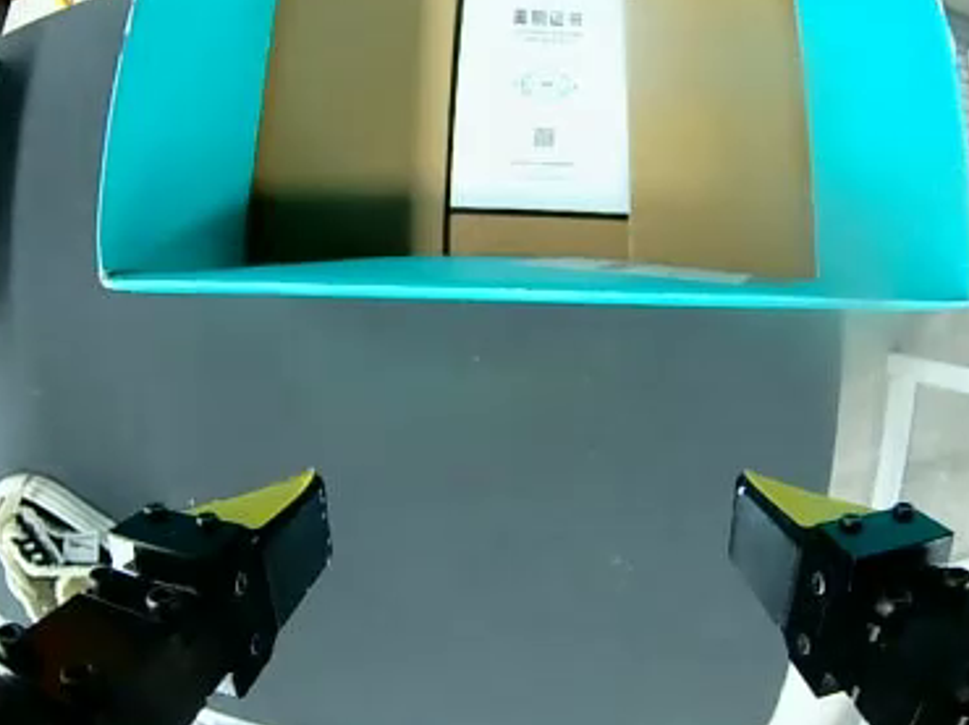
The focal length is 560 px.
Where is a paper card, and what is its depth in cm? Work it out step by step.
Pixel: (543, 98)
Opposite edges: (454, 95), (627, 101)
Span in the image = √((627 − 454)² + (101 − 95)²) = 173 px
Real span ≈ 11.5 cm
Distance = focal length × real span ÷ span in the image = 560 × 11.5 ÷ 173 = 37.2 cm
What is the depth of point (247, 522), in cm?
8.2
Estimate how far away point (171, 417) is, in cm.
34.6
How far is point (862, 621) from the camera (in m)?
0.060
